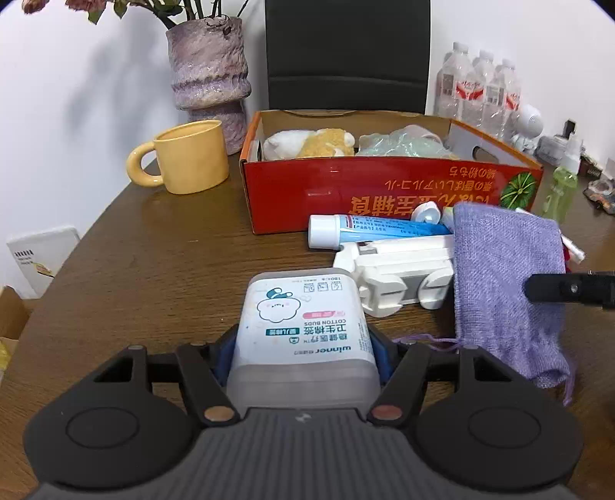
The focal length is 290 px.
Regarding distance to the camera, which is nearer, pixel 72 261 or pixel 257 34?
pixel 72 261

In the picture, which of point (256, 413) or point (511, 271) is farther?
point (511, 271)

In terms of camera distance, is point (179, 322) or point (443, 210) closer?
point (179, 322)

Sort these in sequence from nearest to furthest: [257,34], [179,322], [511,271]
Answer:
[511,271], [179,322], [257,34]

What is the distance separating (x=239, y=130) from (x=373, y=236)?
0.336 meters

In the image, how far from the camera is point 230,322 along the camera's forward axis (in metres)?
0.180

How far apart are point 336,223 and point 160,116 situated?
0.474m

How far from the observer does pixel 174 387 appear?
0.458ft

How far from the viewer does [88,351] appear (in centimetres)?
15.5

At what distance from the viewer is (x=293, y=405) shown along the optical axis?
91mm

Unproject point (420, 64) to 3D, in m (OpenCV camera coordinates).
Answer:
(0.177, -0.300, 0.341)

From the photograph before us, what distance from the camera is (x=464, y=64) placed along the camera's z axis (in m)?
0.397

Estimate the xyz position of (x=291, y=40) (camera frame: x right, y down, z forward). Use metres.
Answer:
(-0.019, -0.311, 0.322)

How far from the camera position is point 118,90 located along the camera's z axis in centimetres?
41.7

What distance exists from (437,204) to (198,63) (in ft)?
1.213

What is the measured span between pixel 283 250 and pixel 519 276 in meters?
0.181

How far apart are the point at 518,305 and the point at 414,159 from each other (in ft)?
0.457

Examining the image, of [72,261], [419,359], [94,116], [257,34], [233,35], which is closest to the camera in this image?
[419,359]

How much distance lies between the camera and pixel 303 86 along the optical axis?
368mm

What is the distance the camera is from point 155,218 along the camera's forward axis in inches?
11.52

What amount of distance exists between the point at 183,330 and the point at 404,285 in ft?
0.472

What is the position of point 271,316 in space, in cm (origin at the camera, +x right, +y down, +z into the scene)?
(-1.4, 2.4, 12.1)

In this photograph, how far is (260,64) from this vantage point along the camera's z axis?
0.420 m
